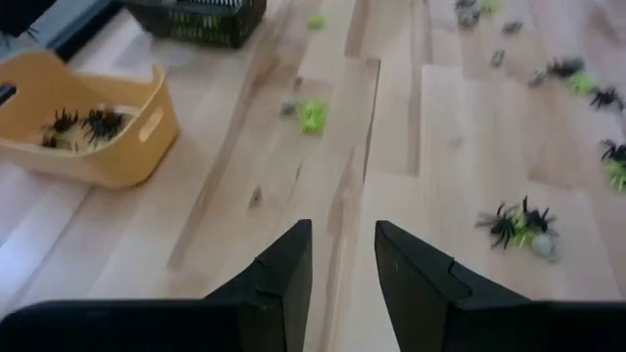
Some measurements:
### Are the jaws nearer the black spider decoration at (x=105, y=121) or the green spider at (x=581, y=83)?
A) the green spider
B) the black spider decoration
B

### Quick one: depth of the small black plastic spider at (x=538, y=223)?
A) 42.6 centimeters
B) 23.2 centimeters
B

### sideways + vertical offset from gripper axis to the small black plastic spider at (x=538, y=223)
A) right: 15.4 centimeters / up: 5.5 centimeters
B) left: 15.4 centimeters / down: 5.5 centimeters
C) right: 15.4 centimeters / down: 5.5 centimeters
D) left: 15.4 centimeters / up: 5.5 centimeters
C

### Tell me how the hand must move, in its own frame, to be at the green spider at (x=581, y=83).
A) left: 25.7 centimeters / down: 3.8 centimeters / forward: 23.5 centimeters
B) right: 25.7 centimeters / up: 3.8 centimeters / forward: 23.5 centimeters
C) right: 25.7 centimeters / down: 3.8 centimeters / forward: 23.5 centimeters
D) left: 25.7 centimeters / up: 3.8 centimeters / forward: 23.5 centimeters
B

